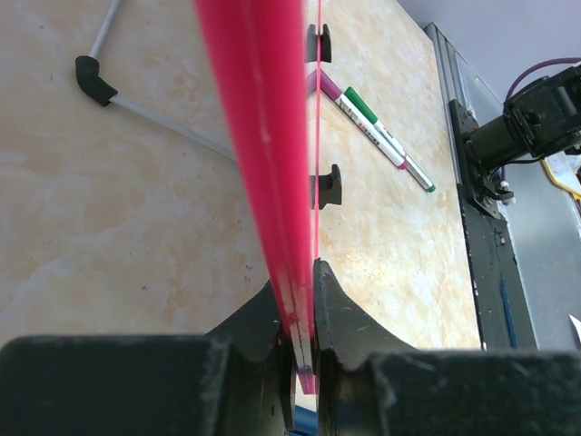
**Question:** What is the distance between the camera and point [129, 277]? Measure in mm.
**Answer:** ~173 millimeters

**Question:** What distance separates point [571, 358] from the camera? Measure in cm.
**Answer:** ~3.1 centimeters

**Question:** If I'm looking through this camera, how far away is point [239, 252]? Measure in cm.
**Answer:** ~21.7 centimeters

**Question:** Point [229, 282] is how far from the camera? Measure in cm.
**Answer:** ~20.6 centimeters

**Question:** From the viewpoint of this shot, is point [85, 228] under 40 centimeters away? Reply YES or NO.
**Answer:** YES

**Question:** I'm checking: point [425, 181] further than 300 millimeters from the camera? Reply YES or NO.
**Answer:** YES

